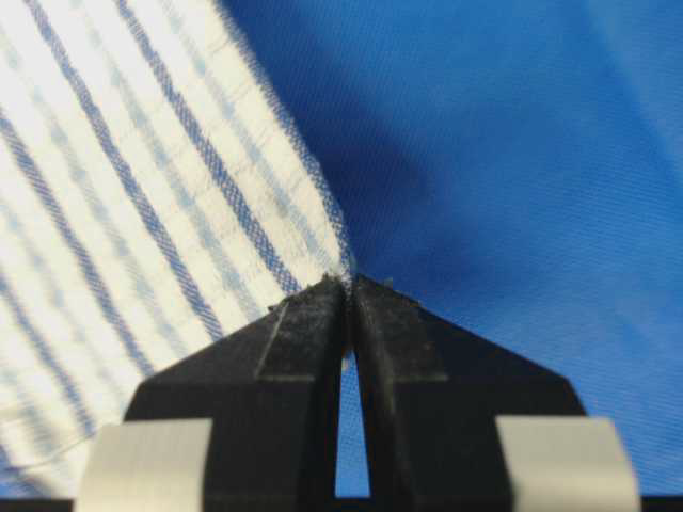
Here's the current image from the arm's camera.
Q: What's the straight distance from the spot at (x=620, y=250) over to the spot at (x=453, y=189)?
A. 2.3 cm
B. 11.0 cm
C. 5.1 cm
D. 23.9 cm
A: C
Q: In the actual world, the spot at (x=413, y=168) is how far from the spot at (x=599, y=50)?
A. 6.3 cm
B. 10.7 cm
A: A
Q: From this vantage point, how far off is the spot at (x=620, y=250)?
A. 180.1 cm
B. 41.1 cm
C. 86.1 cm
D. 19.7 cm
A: D
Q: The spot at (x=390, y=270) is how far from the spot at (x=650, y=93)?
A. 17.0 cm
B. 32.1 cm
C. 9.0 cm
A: C
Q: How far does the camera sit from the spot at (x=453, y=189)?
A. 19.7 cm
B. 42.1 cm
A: A
